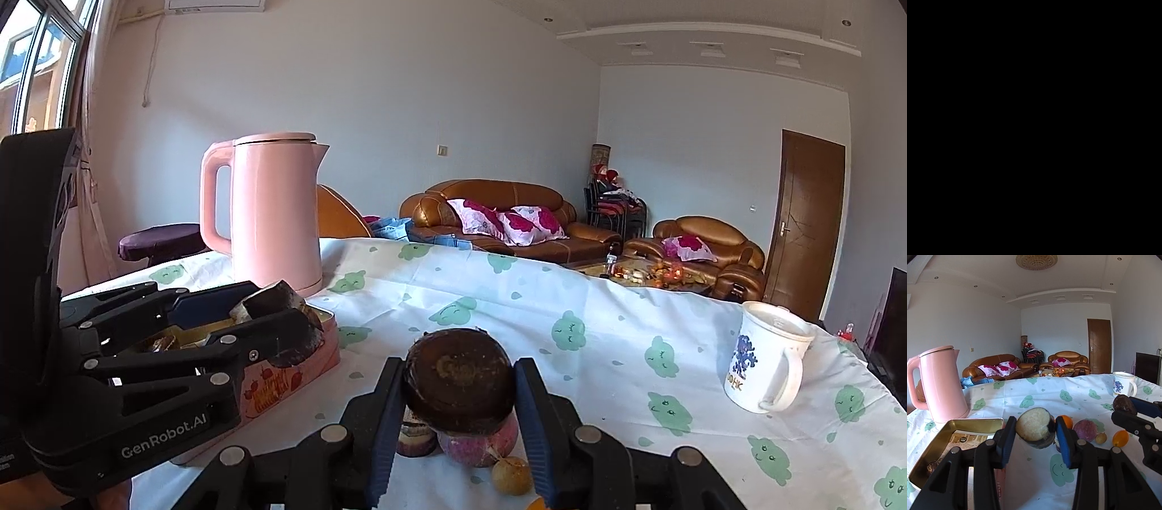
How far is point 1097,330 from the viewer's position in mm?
3591

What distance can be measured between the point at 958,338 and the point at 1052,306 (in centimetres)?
348.3

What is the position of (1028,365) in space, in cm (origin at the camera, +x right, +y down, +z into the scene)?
(-16.6, -53.3, 366.1)

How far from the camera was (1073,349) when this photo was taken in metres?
4.066

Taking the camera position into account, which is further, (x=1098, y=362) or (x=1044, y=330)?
(x=1044, y=330)

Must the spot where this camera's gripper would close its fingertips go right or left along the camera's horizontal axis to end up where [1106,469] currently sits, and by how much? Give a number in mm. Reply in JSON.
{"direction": "right", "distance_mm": 46}

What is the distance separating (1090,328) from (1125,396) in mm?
4476

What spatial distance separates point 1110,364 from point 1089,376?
4.138m

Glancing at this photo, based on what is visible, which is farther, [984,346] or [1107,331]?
[1107,331]

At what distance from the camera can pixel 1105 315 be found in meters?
3.296

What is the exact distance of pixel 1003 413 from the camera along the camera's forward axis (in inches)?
13.54

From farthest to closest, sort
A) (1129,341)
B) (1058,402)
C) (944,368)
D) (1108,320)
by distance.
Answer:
(1108,320) → (1129,341) → (1058,402) → (944,368)

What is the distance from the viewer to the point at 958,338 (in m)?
2.187

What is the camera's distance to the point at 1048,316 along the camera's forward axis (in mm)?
4071

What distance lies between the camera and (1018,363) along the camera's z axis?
12.516ft

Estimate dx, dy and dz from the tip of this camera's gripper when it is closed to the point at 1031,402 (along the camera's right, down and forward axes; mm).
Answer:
(-12, 26, 273)

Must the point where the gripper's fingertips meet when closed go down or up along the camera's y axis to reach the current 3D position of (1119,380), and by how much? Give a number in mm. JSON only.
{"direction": "up", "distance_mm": 54}

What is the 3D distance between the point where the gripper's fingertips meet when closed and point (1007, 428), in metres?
0.043

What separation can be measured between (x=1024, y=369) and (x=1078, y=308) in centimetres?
305.9

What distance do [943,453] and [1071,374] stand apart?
2320 millimetres

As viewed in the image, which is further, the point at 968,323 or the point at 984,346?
the point at 984,346

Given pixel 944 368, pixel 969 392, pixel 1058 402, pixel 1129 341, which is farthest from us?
pixel 1129 341

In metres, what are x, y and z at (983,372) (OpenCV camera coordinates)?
(-1.088, -0.231, 2.372)

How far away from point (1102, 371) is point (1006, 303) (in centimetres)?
427.2

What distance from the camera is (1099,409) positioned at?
1.075ft

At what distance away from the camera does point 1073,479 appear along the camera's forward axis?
13.1 centimetres

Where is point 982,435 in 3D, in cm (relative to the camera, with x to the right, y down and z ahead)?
(-12.3, 12.2, 24.2)
